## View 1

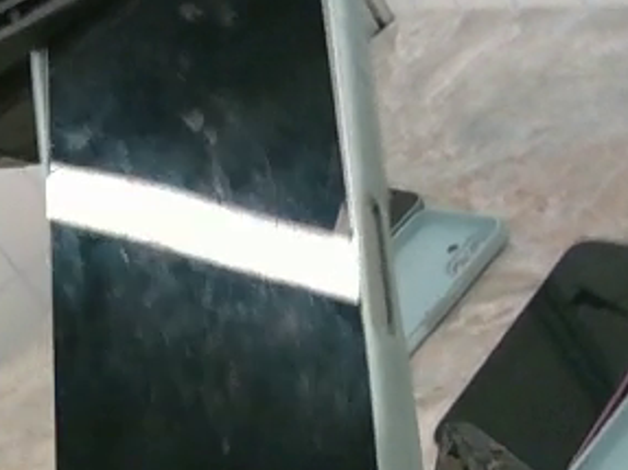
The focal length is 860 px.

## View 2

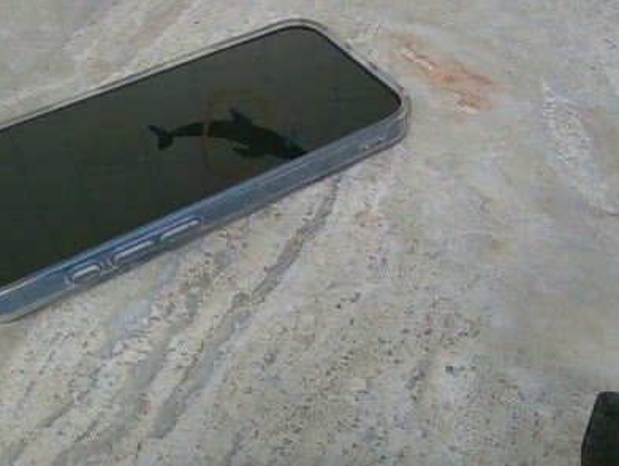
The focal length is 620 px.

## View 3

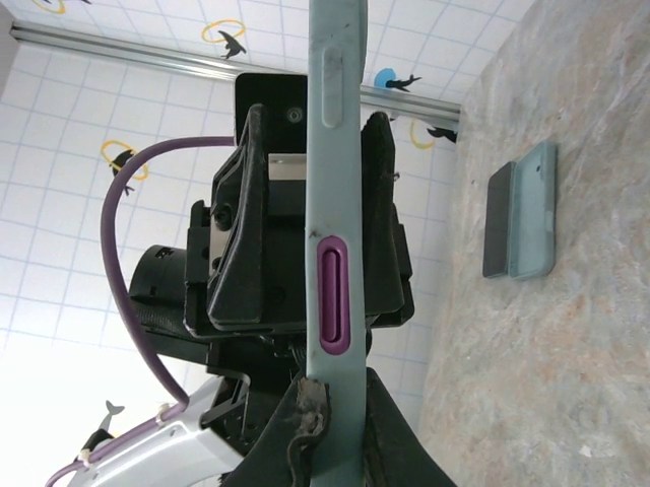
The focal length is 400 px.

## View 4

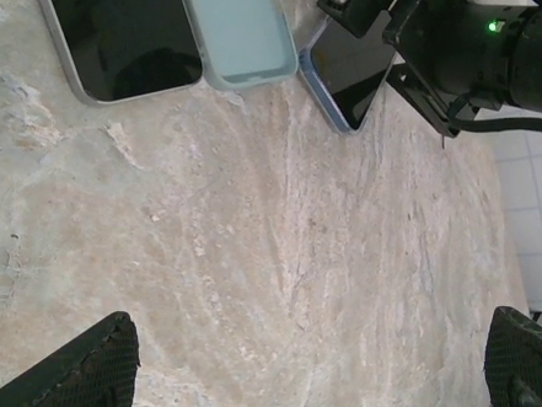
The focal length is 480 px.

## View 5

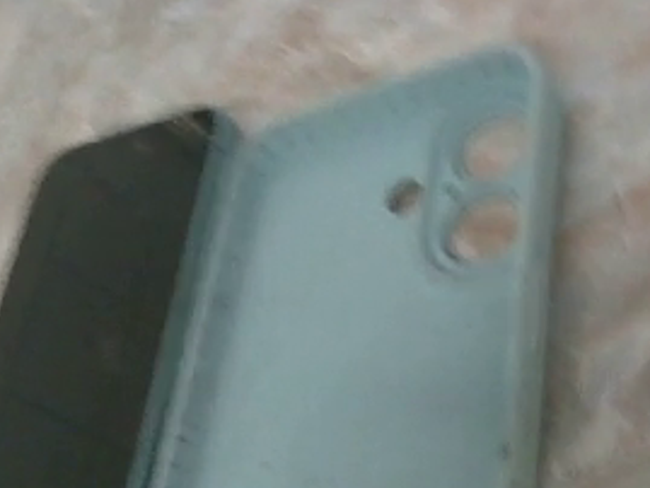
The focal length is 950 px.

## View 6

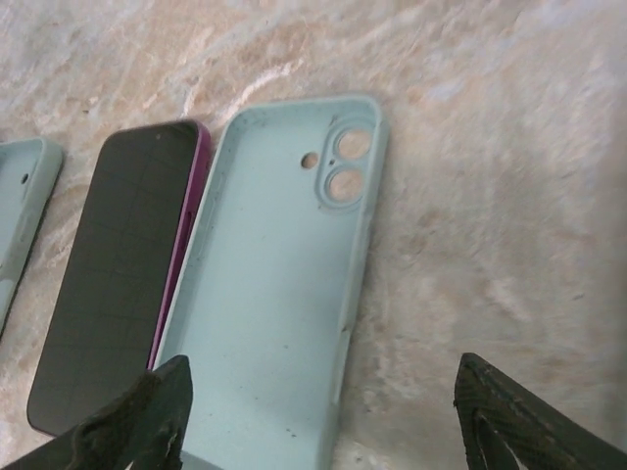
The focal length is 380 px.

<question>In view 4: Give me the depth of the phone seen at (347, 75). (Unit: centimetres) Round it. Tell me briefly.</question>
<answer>Estimated at 34 cm.</answer>
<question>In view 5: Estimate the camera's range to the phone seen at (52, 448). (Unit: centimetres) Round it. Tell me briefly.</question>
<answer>Approximately 20 cm.</answer>
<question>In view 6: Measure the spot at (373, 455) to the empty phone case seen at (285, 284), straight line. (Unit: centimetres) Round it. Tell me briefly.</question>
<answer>Somewhere around 6 cm.</answer>
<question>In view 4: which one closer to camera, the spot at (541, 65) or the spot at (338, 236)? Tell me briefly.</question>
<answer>That would be the spot at (541, 65).</answer>
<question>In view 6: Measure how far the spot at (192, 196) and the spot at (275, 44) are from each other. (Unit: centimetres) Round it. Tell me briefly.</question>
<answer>They're about 9 cm apart.</answer>
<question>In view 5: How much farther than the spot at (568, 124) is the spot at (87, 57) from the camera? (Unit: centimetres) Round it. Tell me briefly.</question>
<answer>Around 12 cm deeper.</answer>
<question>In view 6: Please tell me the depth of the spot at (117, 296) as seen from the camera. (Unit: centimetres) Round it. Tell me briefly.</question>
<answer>17 cm, roughly.</answer>
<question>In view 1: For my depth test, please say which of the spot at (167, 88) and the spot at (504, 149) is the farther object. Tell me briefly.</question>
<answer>It would be the spot at (504, 149).</answer>
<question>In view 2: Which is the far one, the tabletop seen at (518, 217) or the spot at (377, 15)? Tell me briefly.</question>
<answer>My answer is the spot at (377, 15).</answer>
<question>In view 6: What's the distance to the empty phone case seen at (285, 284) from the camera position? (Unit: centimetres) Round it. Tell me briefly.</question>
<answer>Looks like 15 cm.</answer>
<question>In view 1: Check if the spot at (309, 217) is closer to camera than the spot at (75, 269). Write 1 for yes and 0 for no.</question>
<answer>1</answer>
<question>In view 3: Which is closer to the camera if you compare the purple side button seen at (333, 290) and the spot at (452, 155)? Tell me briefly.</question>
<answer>The purple side button seen at (333, 290).</answer>
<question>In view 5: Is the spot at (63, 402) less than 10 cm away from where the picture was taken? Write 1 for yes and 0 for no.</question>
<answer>0</answer>
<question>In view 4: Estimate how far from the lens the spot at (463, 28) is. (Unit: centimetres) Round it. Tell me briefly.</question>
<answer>Around 26 cm.</answer>
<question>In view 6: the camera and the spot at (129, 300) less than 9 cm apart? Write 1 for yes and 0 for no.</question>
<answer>0</answer>
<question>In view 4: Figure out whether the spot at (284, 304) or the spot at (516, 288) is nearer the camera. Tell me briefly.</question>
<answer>That would be the spot at (284, 304).</answer>
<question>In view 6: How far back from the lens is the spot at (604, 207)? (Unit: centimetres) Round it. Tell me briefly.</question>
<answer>The spot at (604, 207) sits about 11 cm away.</answer>
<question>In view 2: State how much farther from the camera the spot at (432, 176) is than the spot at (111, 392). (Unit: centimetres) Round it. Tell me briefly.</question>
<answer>I'd say 4 cm.</answer>
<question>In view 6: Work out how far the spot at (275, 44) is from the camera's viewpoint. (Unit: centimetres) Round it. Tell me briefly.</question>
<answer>About 19 cm.</answer>
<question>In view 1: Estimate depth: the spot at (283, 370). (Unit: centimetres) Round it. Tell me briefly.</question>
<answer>It's 15 cm away.</answer>
